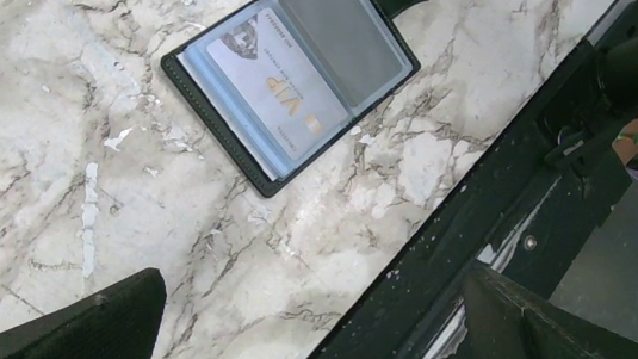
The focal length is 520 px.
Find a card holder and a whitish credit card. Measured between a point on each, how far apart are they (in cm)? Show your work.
Card holder: pixel (283, 75), depth ~ 32.4 cm
Whitish credit card: pixel (258, 55), depth ~ 31.8 cm
Offset in the image plane ~ 1.8 cm
Depth offset = 32.4 - 31.8 = 0.6 cm
Straight-line distance = sqrt(offset in the image plane**2 + depth offset**2) = sqrt(1.8**2 + 0.6**2) = 1.9 cm
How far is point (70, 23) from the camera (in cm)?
28.6
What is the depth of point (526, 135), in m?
0.43
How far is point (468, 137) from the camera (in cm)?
40.2
